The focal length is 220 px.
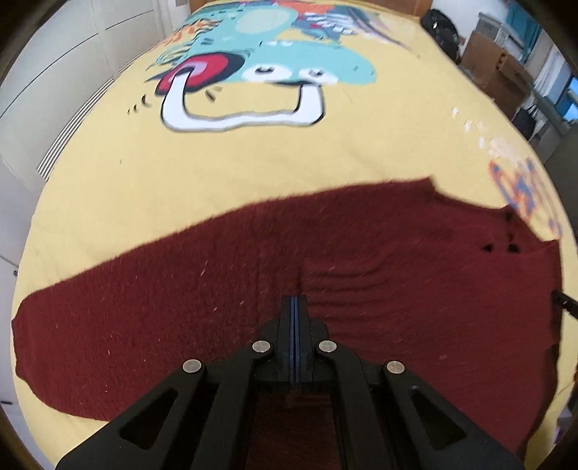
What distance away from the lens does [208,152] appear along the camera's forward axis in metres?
0.224

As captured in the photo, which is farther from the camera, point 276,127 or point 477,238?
point 276,127

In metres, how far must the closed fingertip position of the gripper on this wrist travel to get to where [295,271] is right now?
0.036

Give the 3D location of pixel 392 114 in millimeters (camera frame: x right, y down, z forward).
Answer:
(155, -197, 270)

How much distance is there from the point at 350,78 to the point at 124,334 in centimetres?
48.6

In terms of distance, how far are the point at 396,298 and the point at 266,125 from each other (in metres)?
0.232

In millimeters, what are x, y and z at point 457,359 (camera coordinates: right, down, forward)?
(152, 104, 139)

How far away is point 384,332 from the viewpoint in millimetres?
146

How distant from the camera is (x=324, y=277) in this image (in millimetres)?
162

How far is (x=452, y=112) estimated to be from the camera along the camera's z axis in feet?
1.016

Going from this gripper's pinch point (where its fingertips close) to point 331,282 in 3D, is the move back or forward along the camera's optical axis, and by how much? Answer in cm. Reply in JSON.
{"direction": "forward", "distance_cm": 3.0}

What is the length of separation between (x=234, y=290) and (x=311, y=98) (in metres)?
0.279

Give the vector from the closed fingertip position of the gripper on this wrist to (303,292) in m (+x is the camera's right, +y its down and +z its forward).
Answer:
(0.009, -0.001, 0.026)

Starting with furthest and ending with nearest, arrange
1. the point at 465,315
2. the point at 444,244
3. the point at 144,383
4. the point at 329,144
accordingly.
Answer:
the point at 329,144 > the point at 444,244 > the point at 465,315 > the point at 144,383

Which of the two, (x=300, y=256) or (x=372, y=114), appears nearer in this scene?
(x=300, y=256)

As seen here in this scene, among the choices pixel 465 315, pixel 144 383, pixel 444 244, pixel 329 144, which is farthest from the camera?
pixel 329 144

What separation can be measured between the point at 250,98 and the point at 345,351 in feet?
1.073

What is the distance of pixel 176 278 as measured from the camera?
15.6 cm

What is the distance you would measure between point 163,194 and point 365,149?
8.99 inches

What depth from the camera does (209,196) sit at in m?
0.201

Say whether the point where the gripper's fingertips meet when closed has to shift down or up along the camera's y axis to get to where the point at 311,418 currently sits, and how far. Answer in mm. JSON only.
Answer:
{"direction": "down", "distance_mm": 91}

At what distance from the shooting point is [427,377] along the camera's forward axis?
0.445ft

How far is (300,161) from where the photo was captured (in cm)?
21.9

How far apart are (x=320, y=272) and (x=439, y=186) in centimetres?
19.0

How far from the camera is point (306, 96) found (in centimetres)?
27.3

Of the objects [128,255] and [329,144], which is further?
[329,144]

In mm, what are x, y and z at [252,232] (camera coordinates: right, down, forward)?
(-29, -10, 172)
